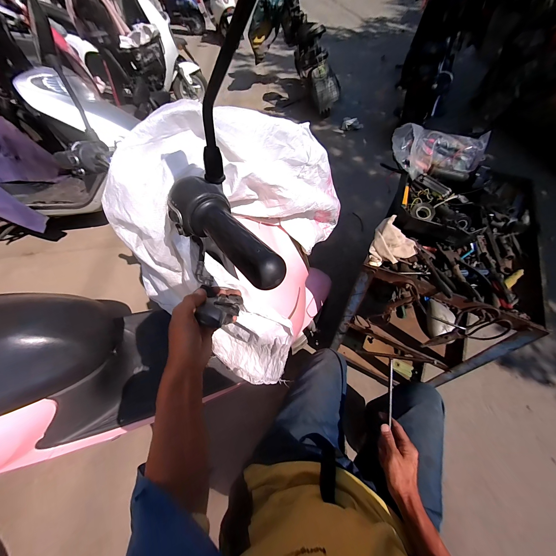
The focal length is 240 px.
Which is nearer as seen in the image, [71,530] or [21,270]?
[71,530]

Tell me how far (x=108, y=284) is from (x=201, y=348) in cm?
126.4

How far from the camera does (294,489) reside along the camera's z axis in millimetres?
441

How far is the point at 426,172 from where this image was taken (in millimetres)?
707

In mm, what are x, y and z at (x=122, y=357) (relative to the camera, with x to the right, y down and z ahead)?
(-511, 262, 783)

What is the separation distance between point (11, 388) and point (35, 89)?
1268mm

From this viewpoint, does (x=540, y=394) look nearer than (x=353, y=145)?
Yes

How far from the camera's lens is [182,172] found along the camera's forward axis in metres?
0.336

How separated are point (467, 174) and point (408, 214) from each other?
0.236 metres

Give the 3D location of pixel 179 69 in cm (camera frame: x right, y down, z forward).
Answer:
(-89.0, -188.3, 214.8)

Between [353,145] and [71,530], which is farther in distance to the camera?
[353,145]

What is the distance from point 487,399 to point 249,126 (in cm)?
140.5

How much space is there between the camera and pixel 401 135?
706mm

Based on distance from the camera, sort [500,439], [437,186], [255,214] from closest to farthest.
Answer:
[255,214], [437,186], [500,439]

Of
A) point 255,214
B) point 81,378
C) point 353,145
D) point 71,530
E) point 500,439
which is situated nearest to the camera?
point 255,214

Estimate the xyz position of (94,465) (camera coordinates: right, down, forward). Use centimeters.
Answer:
(-72.7, 74.3, 94.4)

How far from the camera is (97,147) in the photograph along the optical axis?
18.20 inches

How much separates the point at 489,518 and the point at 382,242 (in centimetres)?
103.6

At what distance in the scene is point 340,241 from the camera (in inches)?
60.13

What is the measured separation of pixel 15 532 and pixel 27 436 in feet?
1.936

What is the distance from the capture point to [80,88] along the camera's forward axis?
1.177 meters

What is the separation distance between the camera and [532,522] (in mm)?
802

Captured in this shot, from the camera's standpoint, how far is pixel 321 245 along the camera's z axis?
1.517 metres
